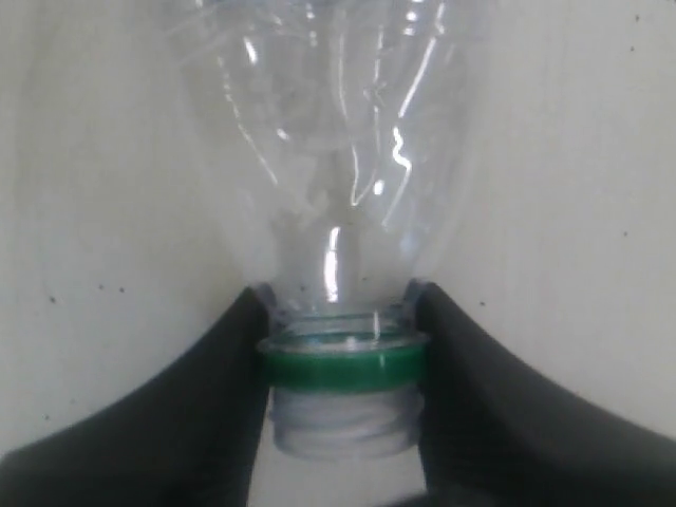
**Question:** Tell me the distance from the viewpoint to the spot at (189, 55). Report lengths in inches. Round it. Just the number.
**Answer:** 5

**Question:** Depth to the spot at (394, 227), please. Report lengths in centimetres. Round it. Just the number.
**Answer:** 13

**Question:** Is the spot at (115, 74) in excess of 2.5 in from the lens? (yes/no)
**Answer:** Yes

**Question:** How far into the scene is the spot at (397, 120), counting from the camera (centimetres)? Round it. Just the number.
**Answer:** 13

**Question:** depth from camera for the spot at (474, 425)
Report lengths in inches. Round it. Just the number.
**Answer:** 3

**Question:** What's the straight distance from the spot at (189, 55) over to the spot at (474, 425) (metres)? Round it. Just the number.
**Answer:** 0.11

